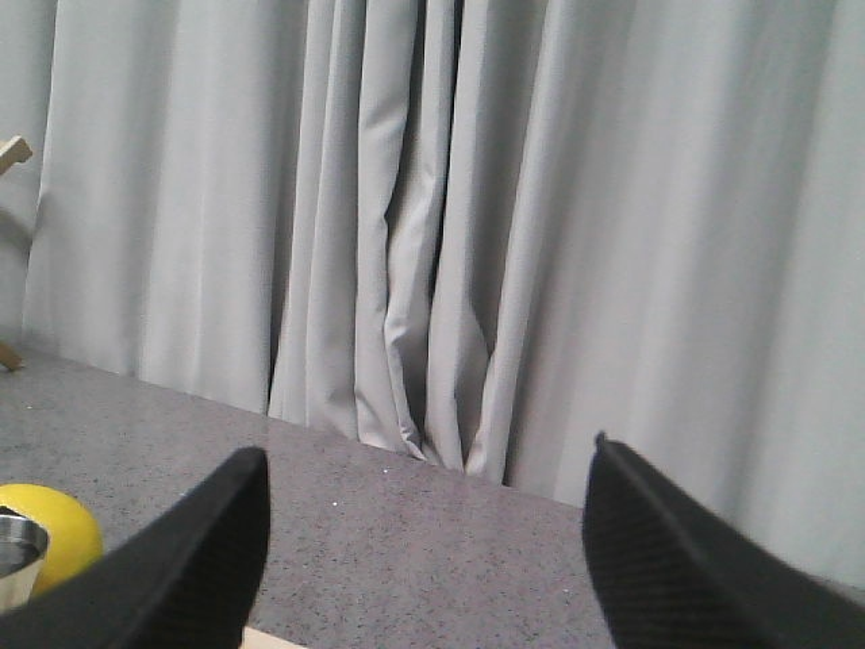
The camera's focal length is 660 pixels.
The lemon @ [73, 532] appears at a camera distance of 0.39 meters.
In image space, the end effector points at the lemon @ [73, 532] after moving down.
